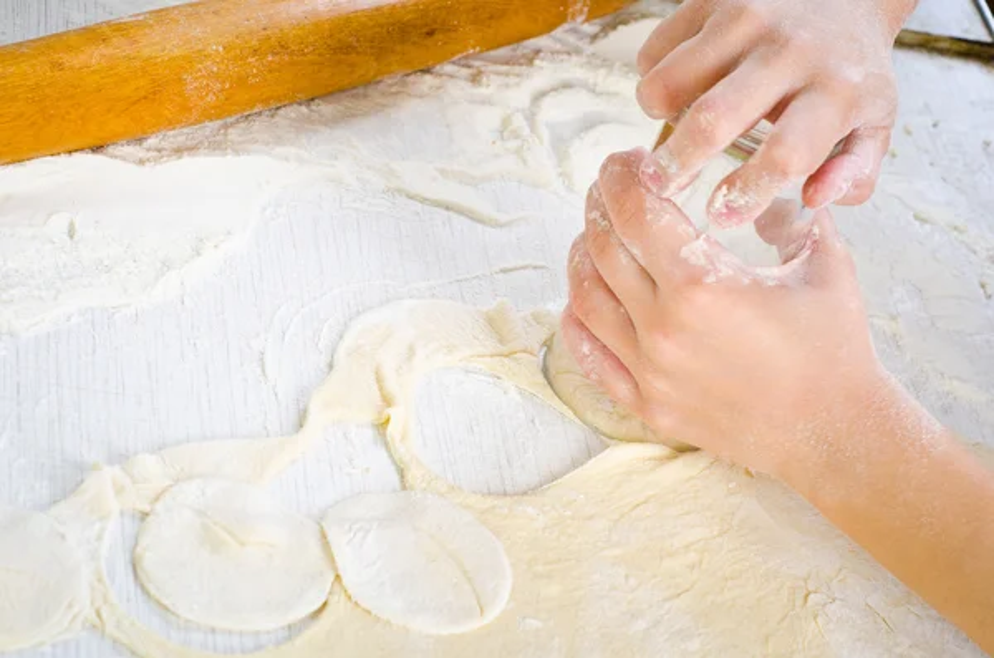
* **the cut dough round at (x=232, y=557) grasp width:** 7.8 centimeters
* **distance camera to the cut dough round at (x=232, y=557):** 61.3 centimeters
